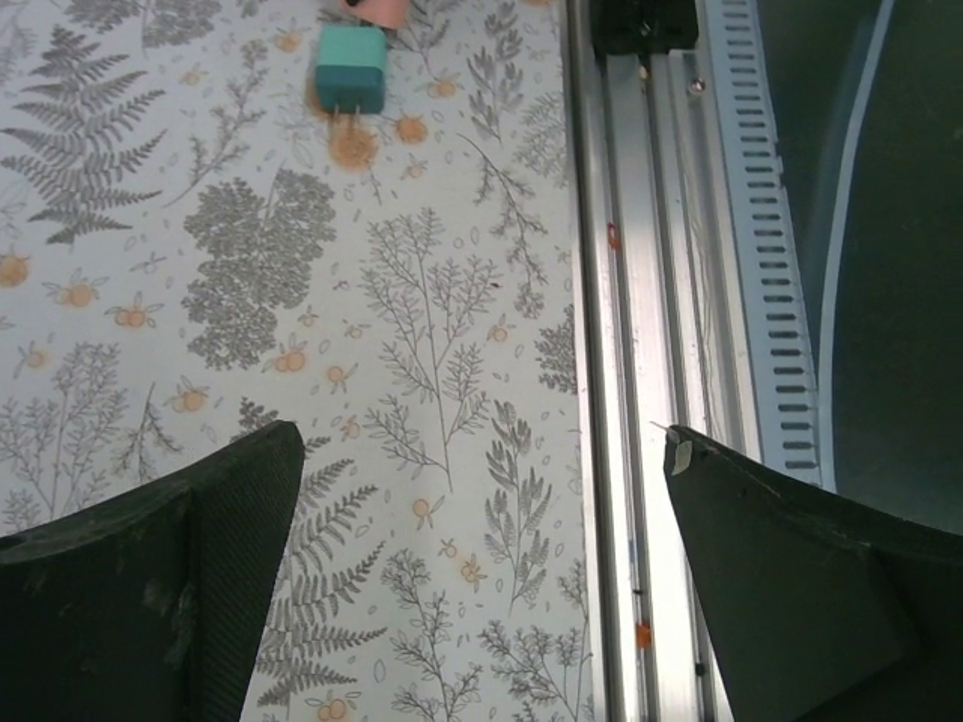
Depth of the teal plug from the viewer? Tell me briefly.
Answer: The teal plug is at a depth of 357 mm.
need to line the fingers up with the teal plug, which way, left or right? Tell me briefly.
Answer: Measured against the claw, the teal plug lies left.
